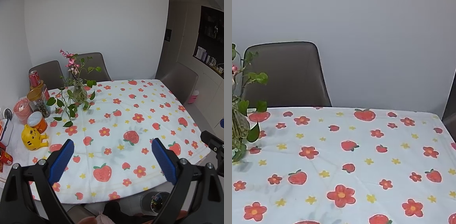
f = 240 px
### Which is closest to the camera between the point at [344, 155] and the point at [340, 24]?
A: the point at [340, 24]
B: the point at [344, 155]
B

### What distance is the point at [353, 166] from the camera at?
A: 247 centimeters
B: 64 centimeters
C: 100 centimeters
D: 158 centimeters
B

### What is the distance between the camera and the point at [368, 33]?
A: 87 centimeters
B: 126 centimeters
B

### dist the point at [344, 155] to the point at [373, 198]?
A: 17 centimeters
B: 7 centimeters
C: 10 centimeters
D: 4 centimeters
A

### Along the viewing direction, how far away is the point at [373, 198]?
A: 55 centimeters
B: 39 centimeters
A

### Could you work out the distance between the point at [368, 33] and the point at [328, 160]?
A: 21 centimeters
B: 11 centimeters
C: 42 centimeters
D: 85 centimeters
D

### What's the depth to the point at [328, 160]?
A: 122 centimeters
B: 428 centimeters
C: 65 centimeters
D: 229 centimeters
C

